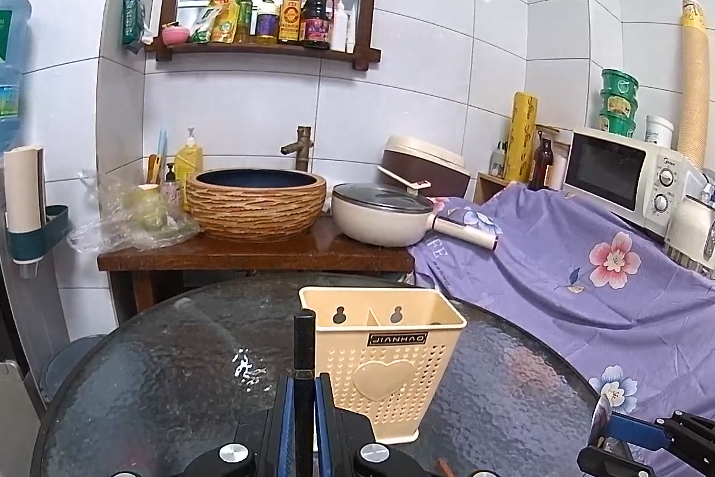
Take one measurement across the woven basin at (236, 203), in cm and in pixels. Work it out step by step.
Real size ≈ 34.4 cm
Opposite edges: (188, 205), (322, 205)
Apparent size = 322 − 188 = 134 px
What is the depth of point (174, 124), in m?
1.053
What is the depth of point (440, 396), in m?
0.432
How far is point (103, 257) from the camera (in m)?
0.756
